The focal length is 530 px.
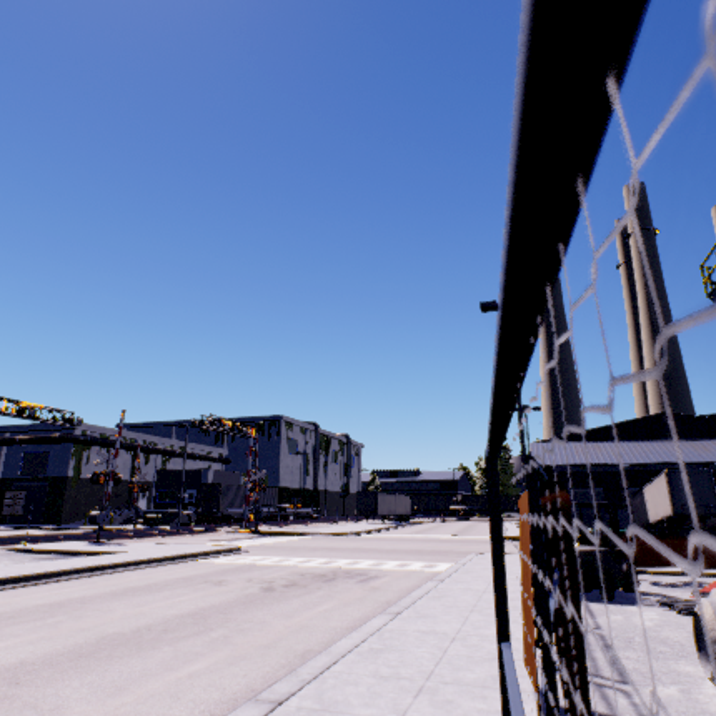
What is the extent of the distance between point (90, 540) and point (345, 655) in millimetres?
29877

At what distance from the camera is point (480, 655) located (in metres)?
7.37

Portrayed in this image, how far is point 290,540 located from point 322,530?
9946 mm

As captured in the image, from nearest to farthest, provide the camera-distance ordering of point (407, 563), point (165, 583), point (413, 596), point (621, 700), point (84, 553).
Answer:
point (621, 700)
point (413, 596)
point (165, 583)
point (407, 563)
point (84, 553)

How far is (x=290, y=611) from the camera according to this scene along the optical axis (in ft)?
38.5

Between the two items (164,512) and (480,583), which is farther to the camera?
(164,512)

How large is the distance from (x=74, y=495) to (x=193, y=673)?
58.9 metres

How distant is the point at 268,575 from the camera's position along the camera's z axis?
59.0 ft

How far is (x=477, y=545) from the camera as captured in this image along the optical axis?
32669 millimetres

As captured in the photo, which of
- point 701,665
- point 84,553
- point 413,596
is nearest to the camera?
point 701,665

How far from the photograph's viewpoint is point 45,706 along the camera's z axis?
6.16 meters

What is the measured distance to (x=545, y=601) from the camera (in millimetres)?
2183

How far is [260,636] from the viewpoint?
9.50 metres

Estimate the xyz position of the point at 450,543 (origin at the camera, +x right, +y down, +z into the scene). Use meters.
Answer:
(5.84, 11.74, 34.08)

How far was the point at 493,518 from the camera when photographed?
203 cm

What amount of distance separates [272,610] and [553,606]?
1067 cm

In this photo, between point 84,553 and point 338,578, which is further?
point 84,553

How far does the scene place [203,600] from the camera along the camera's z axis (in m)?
13.2

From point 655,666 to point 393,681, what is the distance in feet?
12.7

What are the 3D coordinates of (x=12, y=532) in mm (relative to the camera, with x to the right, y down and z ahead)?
(-30169, 15156, 46798)

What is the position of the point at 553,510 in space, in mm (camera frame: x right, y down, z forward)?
(1527, 1188, 4201)

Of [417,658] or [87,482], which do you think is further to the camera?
[87,482]

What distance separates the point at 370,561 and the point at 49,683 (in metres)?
16.7
